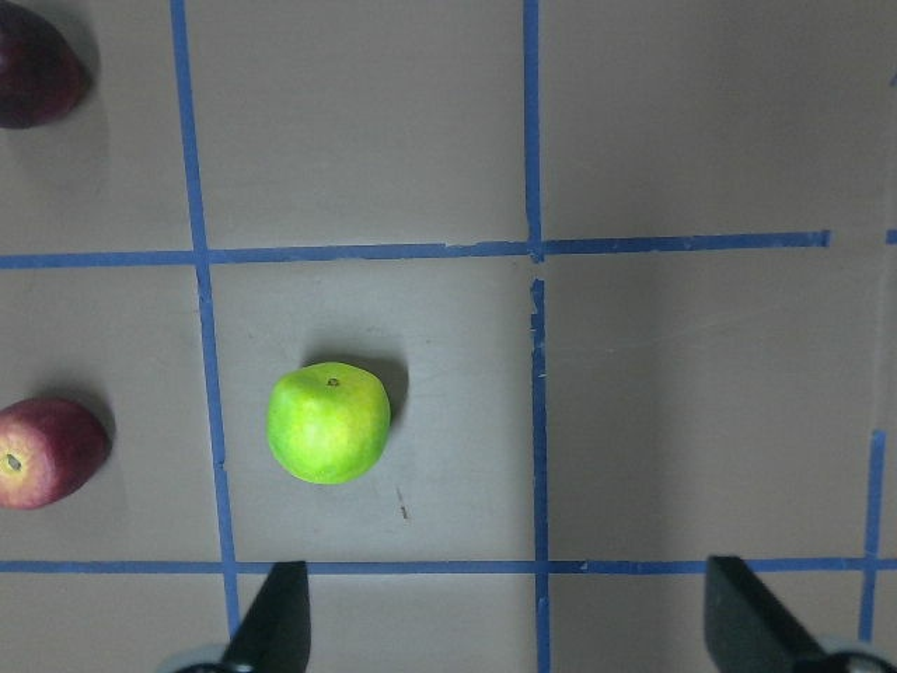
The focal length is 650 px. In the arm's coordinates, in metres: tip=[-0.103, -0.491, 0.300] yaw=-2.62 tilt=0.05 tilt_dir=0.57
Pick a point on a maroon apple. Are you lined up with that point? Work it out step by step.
Maroon apple: pixel (45, 80)
Spot straight below the gripper: (492, 369)
Error right in the image ≈ -0.279 m
Error up in the image ≈ 0.196 m
Image right, in the arm's axes = (cos(yaw), sin(yaw)) = (cos(-2.62), sin(-2.62)) = (-0.867, -0.498)
Image up, in the arm's axes = (-sin(yaw), cos(yaw)) = (0.498, -0.867)
Move = error right × image right + error up × image up = -0.279 × (-0.867, -0.498) + 0.196 × (0.498, -0.867) = (0.340, -0.031) m
Target = tip + move = (-0.103, -0.491) + (0.340, -0.031) = (0.237, -0.522) m
Length of the move = √(0.340² + (-0.031)²) = 0.341 m
Lined up (within 0.02 m)? 0.341 ≥ 0.02, so no
